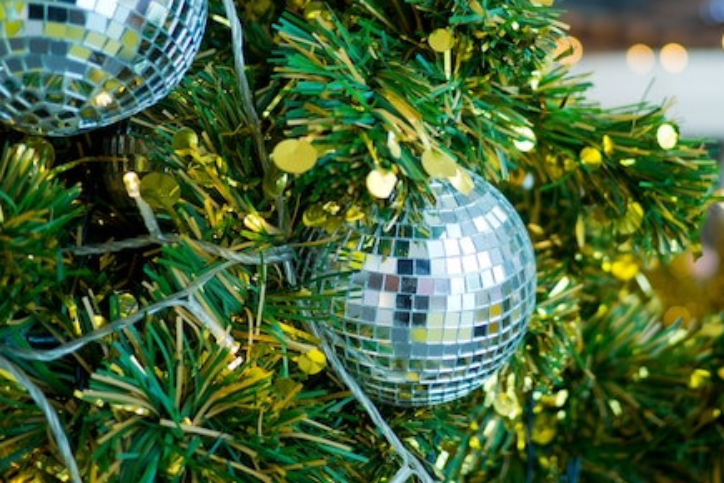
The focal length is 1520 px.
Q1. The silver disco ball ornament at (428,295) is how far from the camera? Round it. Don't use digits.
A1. twenty-four inches

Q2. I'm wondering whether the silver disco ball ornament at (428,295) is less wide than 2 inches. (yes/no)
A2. no

